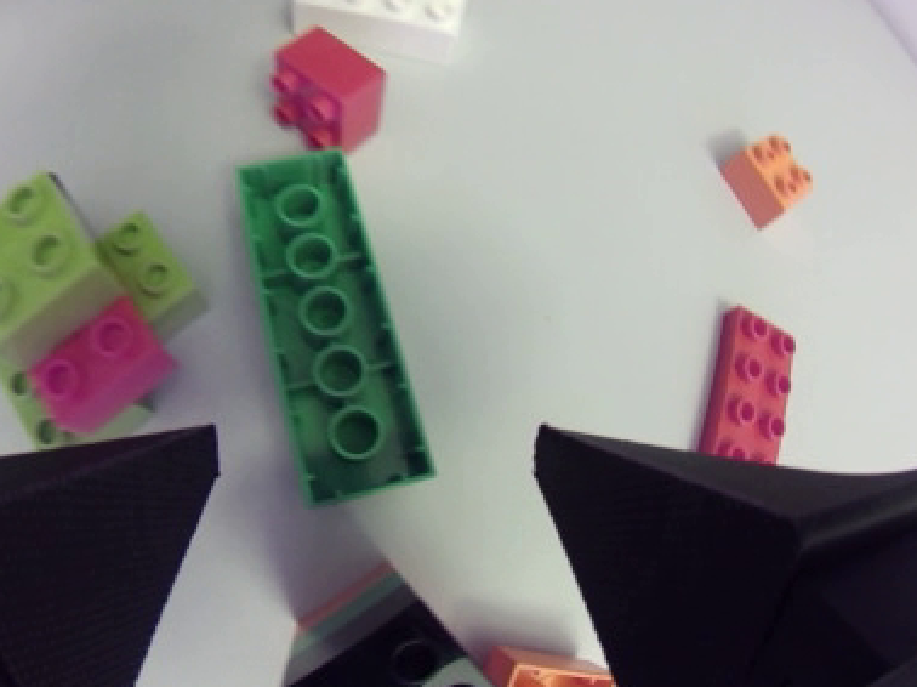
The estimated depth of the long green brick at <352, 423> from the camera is 13.4 cm.
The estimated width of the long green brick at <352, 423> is 3.2 cm.
